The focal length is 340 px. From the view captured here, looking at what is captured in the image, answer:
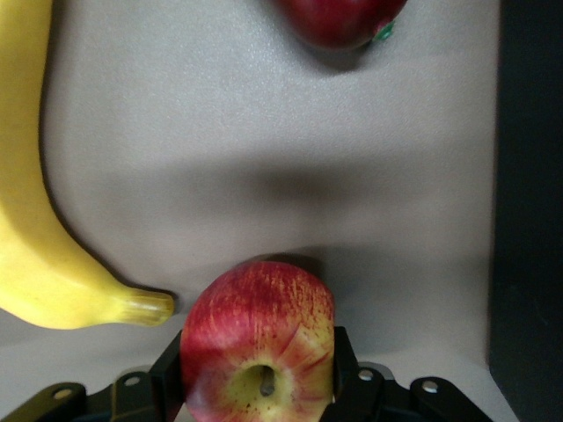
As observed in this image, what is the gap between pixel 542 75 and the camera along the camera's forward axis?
126 mm

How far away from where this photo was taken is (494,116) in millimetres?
156

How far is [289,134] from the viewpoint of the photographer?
0.159m

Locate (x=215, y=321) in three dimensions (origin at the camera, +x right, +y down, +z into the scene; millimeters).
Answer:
(-25, 39, 125)

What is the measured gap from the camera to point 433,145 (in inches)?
6.29

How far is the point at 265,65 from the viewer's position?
0.151 meters

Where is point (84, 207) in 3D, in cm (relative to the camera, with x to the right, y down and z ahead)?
(-10.0, -0.4, 17.0)

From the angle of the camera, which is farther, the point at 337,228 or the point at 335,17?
the point at 337,228

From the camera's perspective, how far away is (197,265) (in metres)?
0.179

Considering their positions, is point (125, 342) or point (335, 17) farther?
point (125, 342)

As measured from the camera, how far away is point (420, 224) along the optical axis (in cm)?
17.1

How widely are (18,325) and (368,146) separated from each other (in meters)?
0.214

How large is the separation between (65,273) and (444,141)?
0.186 metres

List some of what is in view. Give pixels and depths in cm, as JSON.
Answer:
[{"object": "apple", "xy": [255, 320], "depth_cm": 12.3}]

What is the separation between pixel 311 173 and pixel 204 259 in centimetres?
7.1

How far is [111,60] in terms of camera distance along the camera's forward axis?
0.150m

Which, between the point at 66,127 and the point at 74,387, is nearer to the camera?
the point at 74,387
